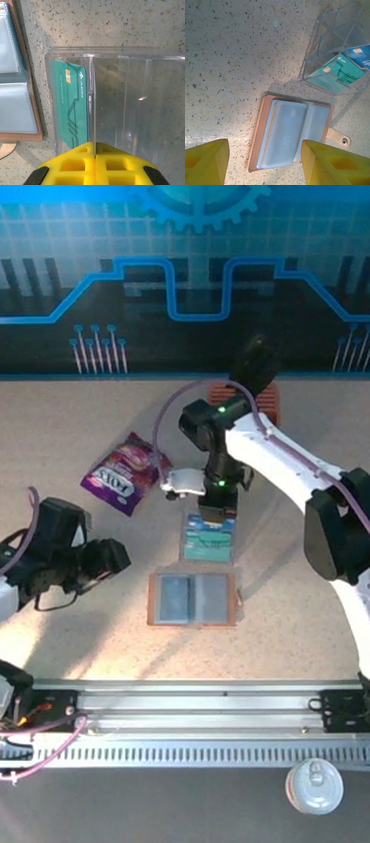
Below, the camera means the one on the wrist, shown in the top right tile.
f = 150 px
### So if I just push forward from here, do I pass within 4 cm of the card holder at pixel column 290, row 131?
No

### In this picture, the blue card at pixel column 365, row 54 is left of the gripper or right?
To bring the tool in line with the blue card at pixel column 365, row 54, nudge it right.

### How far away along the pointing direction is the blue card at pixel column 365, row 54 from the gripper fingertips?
To be level with the blue card at pixel column 365, row 54, the gripper must still advance 12.0 cm.

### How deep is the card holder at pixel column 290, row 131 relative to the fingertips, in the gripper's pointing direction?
The forward distance from the fingertips along the gripper's pointing direction to the card holder at pixel column 290, row 131 is 9.8 cm.

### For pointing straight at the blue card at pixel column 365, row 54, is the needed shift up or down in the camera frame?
In the camera picture, the jaws need to travel toward the blue card at pixel column 365, row 54 by going up.

